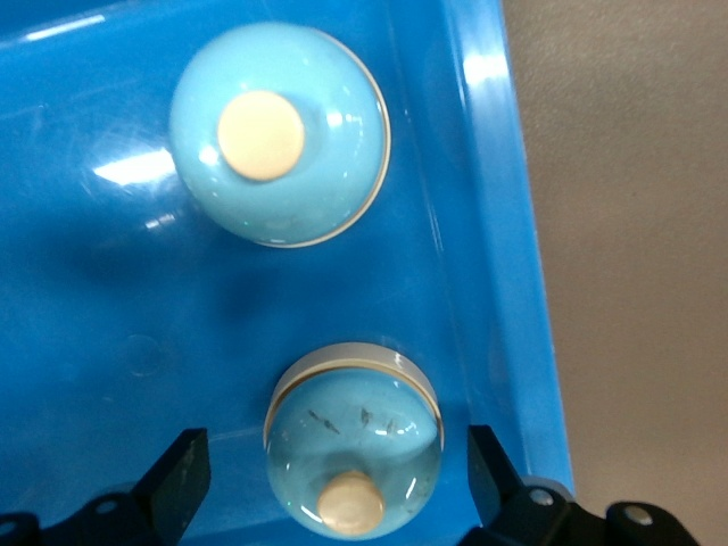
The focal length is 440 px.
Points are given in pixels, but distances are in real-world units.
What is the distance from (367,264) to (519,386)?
2.44 inches

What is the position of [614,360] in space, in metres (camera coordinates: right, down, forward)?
(0.093, 0.032, 0.164)

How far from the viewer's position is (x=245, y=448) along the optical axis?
0.561 ft

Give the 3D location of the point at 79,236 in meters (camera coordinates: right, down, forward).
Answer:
(-0.098, -0.013, 0.149)

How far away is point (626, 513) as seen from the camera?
9.6 cm

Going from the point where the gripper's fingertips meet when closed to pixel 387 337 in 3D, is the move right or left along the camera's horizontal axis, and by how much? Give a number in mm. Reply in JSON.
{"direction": "right", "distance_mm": 18}

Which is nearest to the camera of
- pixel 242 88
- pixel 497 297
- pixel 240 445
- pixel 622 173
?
pixel 242 88

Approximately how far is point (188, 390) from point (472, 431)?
0.104m

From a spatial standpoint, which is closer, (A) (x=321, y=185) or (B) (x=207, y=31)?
(A) (x=321, y=185)

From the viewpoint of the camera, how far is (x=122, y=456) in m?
0.171

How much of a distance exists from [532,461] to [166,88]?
0.164 m

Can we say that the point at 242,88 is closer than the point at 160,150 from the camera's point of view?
Yes

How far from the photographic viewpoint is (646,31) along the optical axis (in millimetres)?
136

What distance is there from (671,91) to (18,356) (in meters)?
0.244

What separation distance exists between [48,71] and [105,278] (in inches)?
2.66

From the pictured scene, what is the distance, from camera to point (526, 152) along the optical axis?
5.69 inches

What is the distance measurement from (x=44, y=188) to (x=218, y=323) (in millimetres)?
72

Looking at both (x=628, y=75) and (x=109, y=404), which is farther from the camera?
(x=109, y=404)

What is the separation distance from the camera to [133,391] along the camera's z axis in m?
0.164

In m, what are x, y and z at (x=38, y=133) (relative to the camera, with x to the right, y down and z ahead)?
(-0.106, -0.046, 0.141)

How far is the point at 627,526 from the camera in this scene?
0.092 metres

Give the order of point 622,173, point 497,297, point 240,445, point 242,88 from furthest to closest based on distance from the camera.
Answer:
point 240,445 → point 622,173 → point 497,297 → point 242,88

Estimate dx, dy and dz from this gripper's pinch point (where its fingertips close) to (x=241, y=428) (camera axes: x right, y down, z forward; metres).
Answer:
(-0.037, -0.001, 0.005)

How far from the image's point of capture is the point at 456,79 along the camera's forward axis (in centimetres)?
11.0

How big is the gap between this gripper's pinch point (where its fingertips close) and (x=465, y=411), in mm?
49

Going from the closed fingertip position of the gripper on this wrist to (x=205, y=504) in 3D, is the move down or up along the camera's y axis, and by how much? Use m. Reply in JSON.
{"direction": "down", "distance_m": 0.034}

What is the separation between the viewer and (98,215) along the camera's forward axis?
0.484 ft
